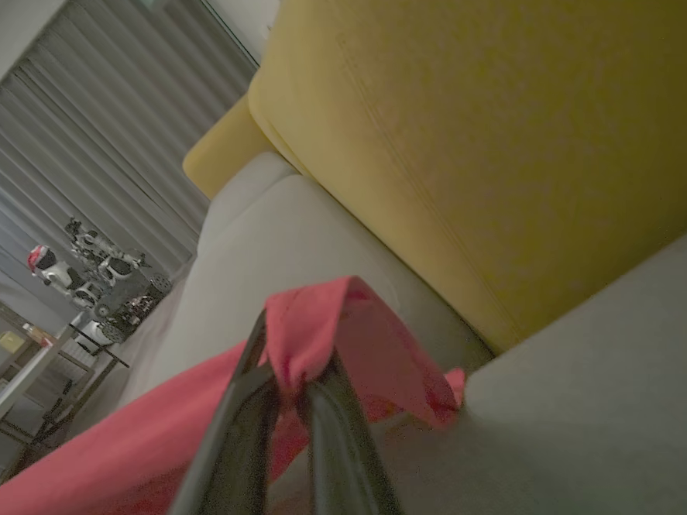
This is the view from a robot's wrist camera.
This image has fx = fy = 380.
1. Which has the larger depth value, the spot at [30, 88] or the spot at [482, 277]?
spot at [30, 88]
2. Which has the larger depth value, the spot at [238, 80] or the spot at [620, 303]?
spot at [238, 80]
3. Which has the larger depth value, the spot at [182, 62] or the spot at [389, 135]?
spot at [182, 62]
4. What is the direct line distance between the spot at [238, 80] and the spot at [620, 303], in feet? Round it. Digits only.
11
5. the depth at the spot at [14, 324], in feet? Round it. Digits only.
9
